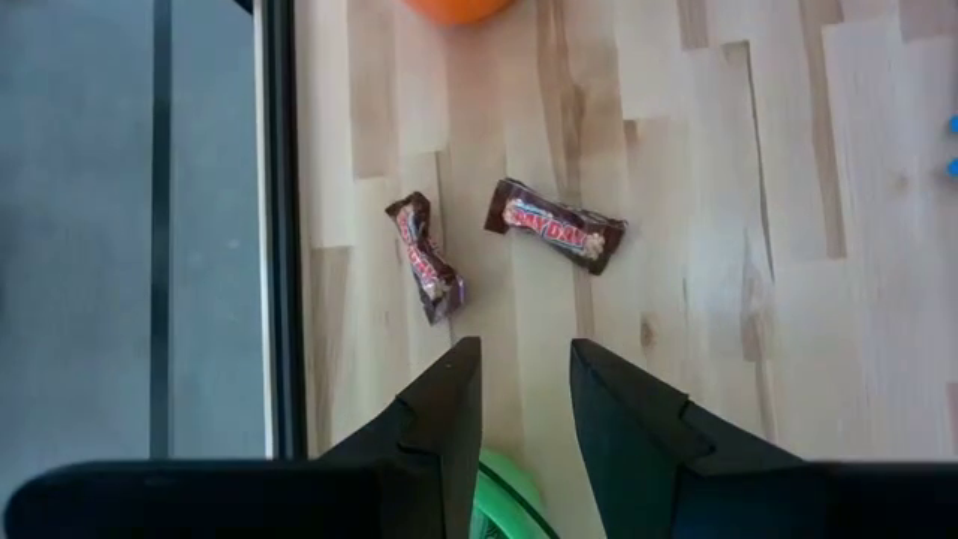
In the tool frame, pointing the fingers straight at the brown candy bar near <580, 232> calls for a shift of 5.5 cm to the right and 3.2 cm down.
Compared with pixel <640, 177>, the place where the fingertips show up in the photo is lower.
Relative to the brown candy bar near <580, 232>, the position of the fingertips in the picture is lower.
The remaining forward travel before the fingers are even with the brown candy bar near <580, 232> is 22.6 cm.
